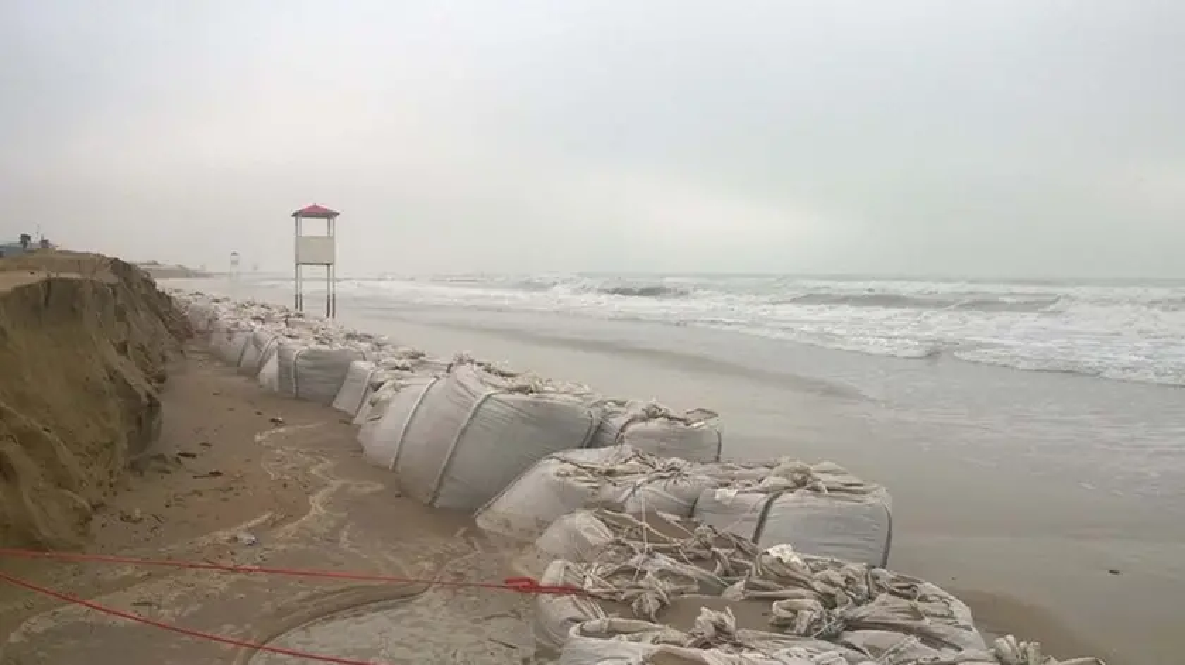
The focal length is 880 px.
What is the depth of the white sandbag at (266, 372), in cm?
797.3
